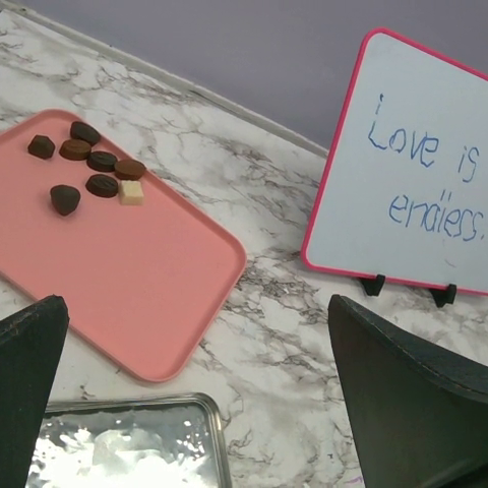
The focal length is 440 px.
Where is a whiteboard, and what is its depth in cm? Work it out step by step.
Pixel: (448, 146)
Endpoints: (402, 281), (472, 70)
Span in pixels = √((472 - 402)² + (281 - 70)²) = 222 px
Real span ≈ 29.5 cm
Distance from the camera = focal length × real span / span in pixels = 440 × 29.5 / 222 = 58.5 cm
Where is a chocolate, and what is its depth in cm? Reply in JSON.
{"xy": [101, 185], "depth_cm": 49.5}
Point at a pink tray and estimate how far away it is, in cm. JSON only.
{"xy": [142, 264], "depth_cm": 48.1}
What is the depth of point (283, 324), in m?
0.527
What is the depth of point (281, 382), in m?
0.482
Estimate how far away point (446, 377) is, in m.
0.079
